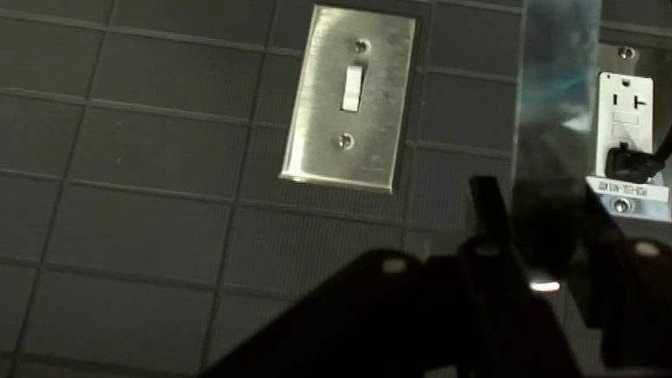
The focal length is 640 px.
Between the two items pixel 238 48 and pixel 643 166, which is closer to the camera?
pixel 643 166

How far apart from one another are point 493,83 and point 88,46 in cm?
24.7

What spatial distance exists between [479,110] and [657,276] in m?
0.279

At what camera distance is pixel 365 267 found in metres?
0.118

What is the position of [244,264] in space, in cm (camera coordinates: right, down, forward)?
(-5.0, 4.2, 37.1)

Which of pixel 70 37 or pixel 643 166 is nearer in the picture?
pixel 643 166

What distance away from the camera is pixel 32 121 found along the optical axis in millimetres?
394

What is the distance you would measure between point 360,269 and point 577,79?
0.223 ft

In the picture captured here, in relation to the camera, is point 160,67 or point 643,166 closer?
point 643,166

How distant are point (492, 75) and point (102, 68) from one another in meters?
0.236

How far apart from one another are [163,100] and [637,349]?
13.08 inches

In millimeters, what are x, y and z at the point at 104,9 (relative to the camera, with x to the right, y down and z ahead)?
(-140, -110, 405)

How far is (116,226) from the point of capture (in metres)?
0.379

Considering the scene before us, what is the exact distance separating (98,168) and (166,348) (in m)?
0.110

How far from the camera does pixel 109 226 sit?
380mm

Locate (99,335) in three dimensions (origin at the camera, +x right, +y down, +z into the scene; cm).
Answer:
(-12.6, 7.9, 36.9)

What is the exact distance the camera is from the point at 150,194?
38.2cm

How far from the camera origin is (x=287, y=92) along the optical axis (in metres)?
0.389

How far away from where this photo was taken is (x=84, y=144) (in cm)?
38.9

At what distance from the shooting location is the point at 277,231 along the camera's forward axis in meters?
0.374

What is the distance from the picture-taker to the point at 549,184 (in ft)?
0.480
